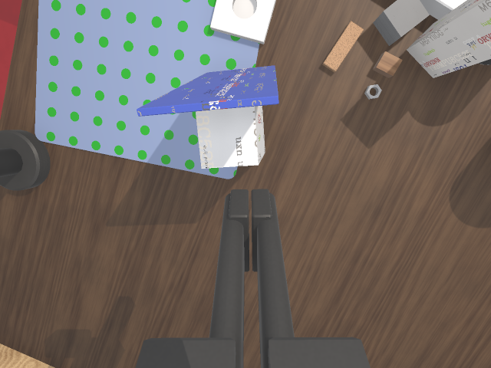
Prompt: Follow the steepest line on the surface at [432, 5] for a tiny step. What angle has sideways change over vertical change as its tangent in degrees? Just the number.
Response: 0

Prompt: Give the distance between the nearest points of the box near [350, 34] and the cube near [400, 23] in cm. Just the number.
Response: 1.6

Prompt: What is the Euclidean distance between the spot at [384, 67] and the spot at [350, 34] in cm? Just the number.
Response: 5.8

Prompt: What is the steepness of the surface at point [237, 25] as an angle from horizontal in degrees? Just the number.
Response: 0

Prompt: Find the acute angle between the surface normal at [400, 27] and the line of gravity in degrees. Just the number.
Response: 1

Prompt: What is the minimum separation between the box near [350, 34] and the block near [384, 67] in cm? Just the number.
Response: 3.6

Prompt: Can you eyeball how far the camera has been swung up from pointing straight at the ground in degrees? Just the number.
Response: 12

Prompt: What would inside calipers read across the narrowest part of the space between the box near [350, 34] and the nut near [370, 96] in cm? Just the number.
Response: 4.5

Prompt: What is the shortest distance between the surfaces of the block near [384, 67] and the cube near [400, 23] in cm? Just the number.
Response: 1.2

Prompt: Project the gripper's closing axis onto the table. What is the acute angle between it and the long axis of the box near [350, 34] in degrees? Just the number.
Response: 57

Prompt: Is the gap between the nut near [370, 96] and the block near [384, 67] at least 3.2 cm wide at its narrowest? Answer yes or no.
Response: No

